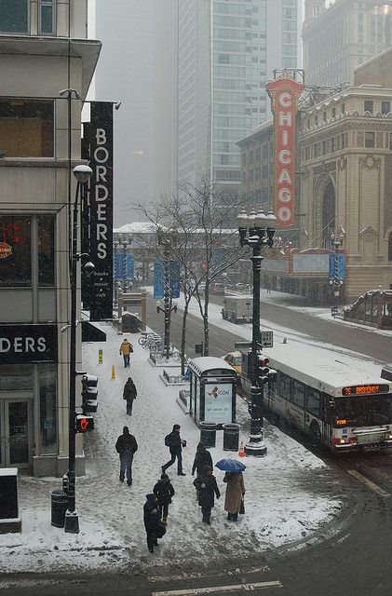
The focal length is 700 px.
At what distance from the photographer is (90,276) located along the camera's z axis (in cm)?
1994

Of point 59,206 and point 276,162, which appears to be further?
point 276,162

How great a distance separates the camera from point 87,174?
14.5 m

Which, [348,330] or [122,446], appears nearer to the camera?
[122,446]

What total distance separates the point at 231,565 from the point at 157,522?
66.1 inches

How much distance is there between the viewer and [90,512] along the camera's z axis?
53.2ft

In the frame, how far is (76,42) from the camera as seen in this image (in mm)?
18547

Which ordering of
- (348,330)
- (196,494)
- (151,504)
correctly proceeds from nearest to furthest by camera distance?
(151,504)
(196,494)
(348,330)

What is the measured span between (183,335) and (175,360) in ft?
12.2

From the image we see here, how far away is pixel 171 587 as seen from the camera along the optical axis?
42.1ft

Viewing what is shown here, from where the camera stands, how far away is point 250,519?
1596 cm

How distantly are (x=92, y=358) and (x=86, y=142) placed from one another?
20.2 meters

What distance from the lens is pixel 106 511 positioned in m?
16.3

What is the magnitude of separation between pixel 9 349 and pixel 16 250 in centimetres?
266

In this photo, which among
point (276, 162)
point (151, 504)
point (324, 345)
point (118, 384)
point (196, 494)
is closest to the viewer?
point (151, 504)

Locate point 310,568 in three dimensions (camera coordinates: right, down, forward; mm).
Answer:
(2201, 5199, 13516)

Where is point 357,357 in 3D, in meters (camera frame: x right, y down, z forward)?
(9.07, 3.33, 39.59)

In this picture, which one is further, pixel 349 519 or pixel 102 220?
pixel 102 220

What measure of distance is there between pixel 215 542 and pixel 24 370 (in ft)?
24.3

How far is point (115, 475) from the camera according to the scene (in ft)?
62.5

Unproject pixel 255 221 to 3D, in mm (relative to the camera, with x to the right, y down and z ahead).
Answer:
(1833, -2363, 21625)

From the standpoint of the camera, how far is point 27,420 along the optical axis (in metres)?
19.2

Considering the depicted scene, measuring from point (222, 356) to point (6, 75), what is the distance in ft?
79.6
